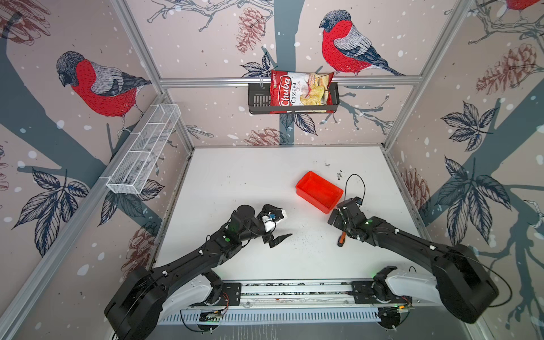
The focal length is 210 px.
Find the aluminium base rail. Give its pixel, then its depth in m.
(267, 295), 0.757 m
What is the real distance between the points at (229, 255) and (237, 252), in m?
0.037
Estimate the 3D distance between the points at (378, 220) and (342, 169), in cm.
50.8
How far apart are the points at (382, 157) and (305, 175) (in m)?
0.498
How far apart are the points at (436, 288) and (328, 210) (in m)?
0.490
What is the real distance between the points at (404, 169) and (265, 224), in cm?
85.4
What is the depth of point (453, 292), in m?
0.417
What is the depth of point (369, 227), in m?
0.626
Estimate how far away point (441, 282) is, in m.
0.431
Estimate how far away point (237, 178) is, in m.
1.092
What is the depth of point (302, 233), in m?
0.897
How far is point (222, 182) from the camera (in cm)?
107.9
